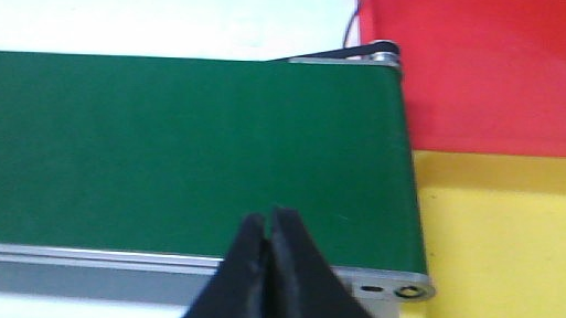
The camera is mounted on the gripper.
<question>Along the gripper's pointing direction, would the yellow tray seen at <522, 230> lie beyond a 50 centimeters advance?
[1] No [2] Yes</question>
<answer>1</answer>
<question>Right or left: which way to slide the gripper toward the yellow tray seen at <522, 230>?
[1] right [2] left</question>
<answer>1</answer>
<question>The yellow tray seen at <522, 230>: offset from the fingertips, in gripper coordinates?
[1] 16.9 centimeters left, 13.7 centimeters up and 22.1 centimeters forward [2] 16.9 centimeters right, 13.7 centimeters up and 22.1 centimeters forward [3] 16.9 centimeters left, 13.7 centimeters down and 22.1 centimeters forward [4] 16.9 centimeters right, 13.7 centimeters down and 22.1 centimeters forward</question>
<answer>4</answer>
